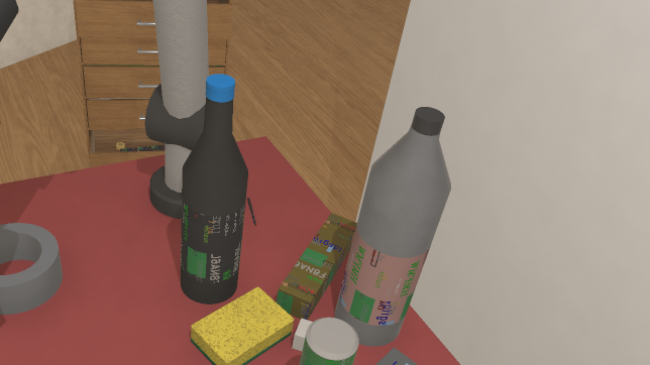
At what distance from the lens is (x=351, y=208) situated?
2.493m

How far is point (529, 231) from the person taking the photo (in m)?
0.995

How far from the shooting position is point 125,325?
73.0cm

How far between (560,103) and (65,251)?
0.726 metres

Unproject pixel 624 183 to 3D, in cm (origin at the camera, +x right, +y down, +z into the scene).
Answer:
(39.7, 0.1, 84.1)

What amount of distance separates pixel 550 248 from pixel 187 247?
56.6 cm

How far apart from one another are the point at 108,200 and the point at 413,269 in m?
0.484

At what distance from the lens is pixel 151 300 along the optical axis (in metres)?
0.768

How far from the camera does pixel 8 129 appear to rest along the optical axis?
255.7 cm

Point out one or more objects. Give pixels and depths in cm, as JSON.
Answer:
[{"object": "sponge", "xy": [241, 331], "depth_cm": 71.4}, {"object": "bottle", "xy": [395, 231], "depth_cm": 65.7}]

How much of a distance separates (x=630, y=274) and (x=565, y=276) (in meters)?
0.107

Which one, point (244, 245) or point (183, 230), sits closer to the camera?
point (183, 230)

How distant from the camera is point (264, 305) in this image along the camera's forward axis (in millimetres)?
754

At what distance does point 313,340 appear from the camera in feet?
1.938

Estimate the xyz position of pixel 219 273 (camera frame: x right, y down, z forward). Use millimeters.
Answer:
(-131, 113, 750)

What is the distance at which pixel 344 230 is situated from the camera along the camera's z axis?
883 millimetres
